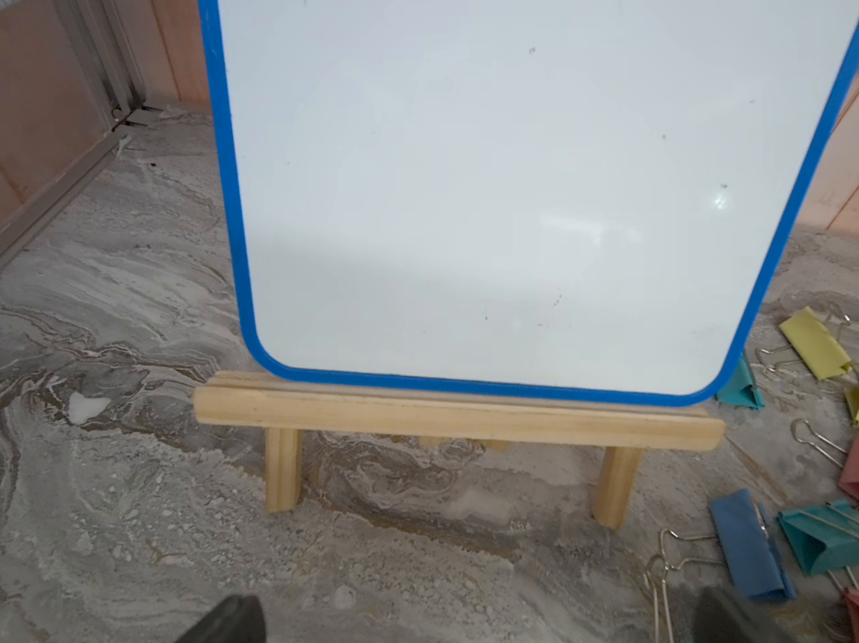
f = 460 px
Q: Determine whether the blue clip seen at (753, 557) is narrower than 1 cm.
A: no
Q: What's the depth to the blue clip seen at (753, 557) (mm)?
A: The blue clip seen at (753, 557) sits 246 mm from the camera.
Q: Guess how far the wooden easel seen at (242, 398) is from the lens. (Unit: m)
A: Along the camera's viewing axis, the wooden easel seen at (242, 398) is 0.176 m out.
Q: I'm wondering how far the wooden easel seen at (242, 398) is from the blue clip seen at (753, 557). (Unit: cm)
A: As the crow flies, the blue clip seen at (753, 557) to the wooden easel seen at (242, 398) is 26.2 cm.
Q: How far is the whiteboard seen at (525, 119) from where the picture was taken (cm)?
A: Seen from the camera, the whiteboard seen at (525, 119) lies at a depth of 15.5 cm.
